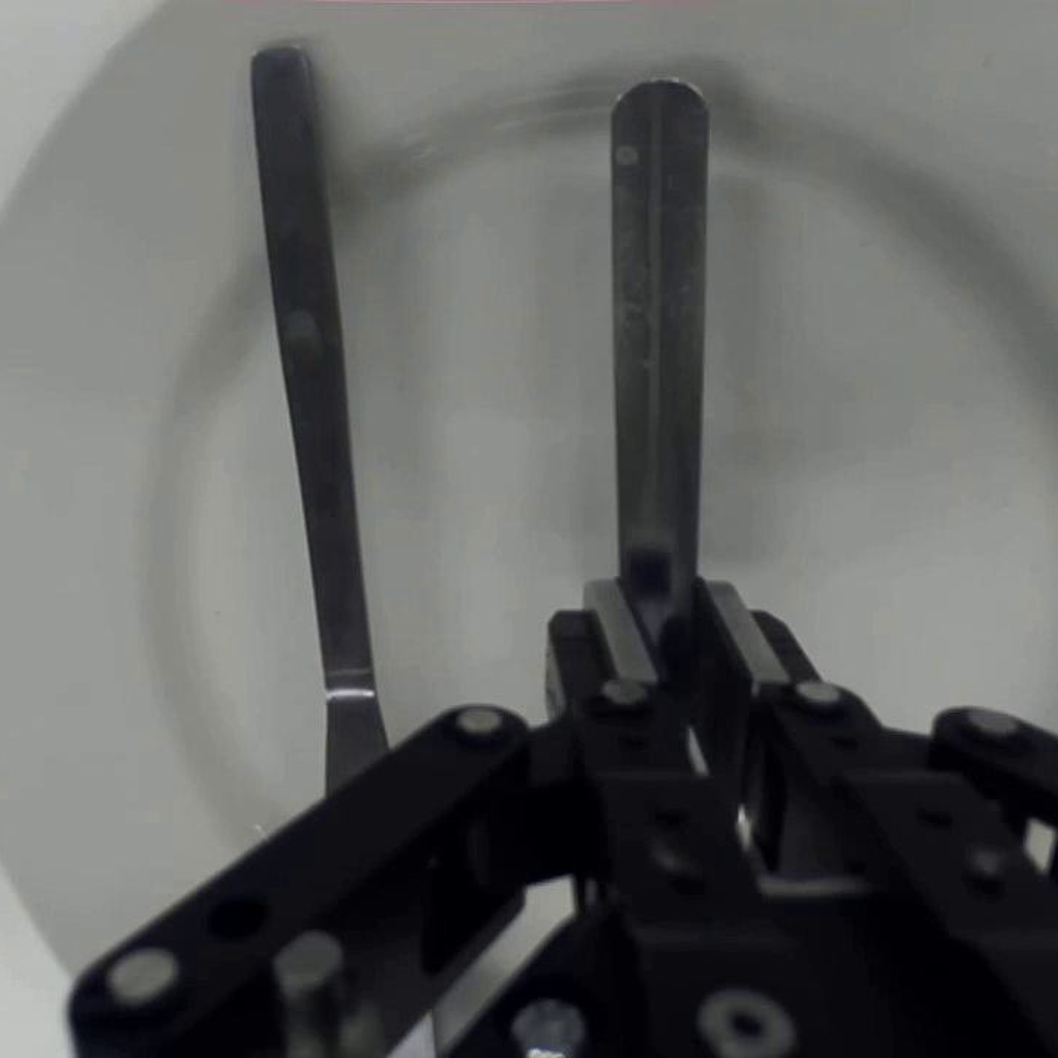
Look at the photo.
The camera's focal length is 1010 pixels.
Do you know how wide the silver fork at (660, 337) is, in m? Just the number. 0.015
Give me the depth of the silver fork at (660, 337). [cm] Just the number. 16.4
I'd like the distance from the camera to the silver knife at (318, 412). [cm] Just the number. 17.8
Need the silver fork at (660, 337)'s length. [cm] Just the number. 9.0
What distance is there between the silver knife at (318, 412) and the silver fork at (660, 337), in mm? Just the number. 61
